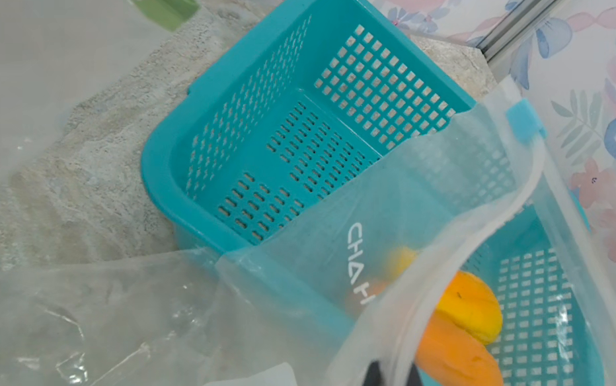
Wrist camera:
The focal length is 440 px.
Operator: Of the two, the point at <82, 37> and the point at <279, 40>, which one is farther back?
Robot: point at <279, 40>
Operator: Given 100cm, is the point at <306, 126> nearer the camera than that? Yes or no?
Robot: yes
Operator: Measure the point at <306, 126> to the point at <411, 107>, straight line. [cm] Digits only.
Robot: 11
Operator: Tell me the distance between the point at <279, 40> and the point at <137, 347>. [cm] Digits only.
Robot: 20
